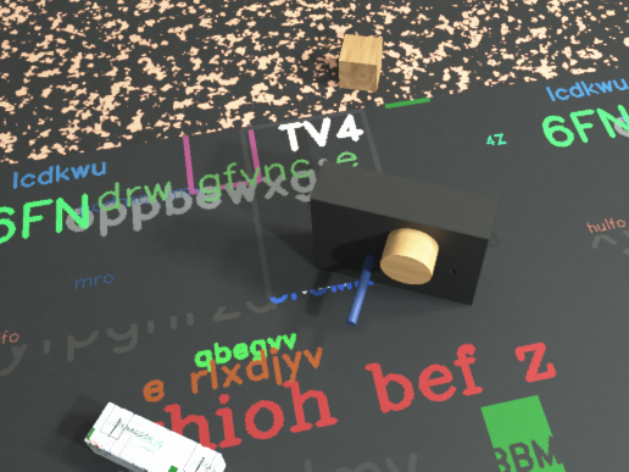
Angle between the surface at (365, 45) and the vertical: 90°
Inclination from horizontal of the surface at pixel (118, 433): 0°
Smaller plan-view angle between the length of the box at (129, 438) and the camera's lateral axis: 26°
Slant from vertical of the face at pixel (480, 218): 90°
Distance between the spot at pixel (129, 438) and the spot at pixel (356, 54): 311mm
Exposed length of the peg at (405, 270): 18mm
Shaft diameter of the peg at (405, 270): 30mm
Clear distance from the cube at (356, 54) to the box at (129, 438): 286mm
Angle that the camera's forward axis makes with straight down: 33°
